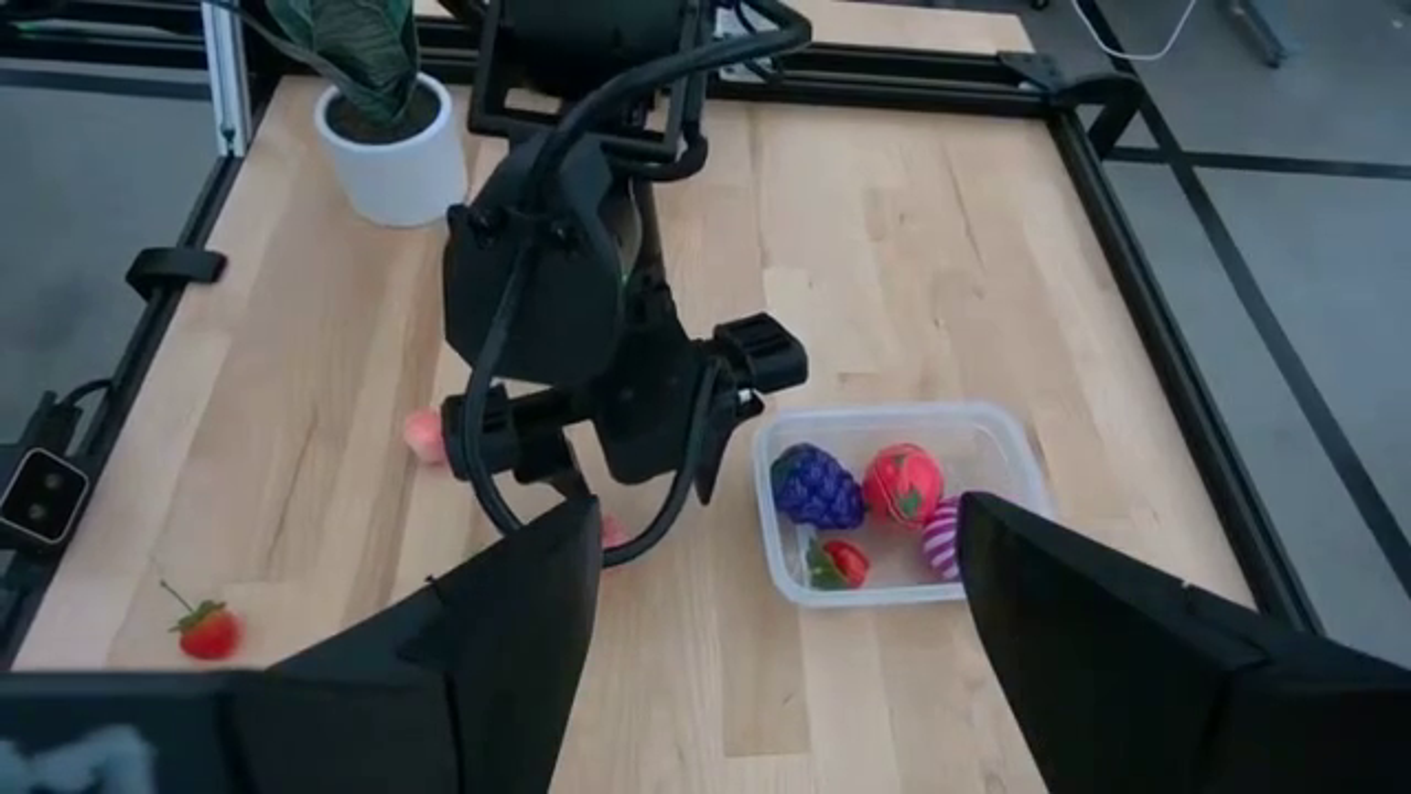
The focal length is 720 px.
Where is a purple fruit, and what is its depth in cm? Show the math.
Pixel: (810, 481)
Edges: (772, 486), (858, 486)
Span in pixels = 858 - 772 = 86 px
Physical span ≈ 5.2 cm
Depth = focal length * physical span / span in pixels = 720 * 5.2 / 86 = 43.5 cm
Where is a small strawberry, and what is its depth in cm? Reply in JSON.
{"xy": [208, 629], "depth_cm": 37.5}
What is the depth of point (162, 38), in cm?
61.4
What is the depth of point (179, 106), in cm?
176.7
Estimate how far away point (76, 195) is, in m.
1.59
